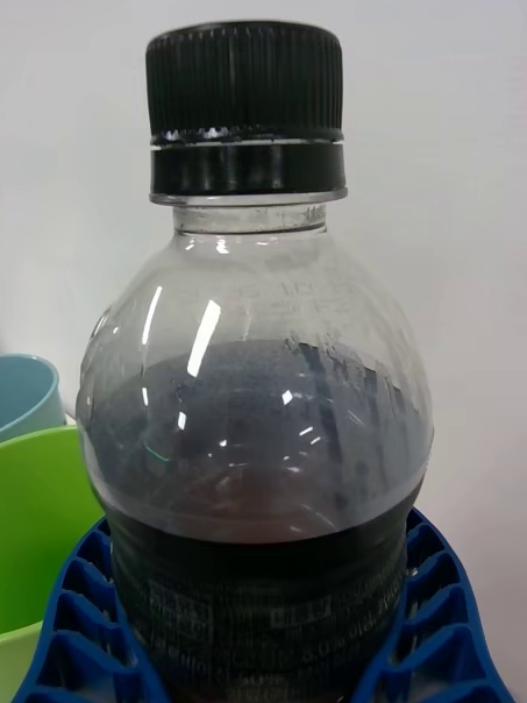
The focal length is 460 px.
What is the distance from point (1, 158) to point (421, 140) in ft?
1.887

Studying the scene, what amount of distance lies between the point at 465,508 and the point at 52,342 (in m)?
0.621

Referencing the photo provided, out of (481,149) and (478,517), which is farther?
(478,517)

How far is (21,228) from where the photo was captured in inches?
25.04

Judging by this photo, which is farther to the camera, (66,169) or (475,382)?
(66,169)

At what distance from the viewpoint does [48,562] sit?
36.7 centimetres

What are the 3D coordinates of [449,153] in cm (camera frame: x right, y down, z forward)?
(9.4, -10.1, 23.2)

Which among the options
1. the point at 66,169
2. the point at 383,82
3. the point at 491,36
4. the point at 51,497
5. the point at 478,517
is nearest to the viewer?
the point at 491,36

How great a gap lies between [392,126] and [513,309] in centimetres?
11.7

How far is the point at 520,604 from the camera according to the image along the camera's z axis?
0.297 meters

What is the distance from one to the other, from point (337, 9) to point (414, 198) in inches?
4.27

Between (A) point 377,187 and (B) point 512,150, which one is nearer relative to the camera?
(B) point 512,150

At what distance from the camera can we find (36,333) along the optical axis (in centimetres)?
73.6

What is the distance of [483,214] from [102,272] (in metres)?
0.411

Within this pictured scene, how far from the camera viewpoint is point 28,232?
62.4 cm

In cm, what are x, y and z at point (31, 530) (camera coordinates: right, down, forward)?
(-18.4, 14.2, 35.6)

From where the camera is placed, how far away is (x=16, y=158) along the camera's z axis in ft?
1.857

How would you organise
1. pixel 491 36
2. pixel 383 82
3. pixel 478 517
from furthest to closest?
pixel 478 517 > pixel 383 82 > pixel 491 36

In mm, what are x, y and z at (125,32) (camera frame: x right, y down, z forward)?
(-109, -253, 358)

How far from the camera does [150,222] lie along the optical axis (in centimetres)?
42.3

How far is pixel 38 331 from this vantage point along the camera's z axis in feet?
2.388

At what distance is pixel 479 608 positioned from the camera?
318 millimetres

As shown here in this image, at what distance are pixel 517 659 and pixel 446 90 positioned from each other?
1.189 ft
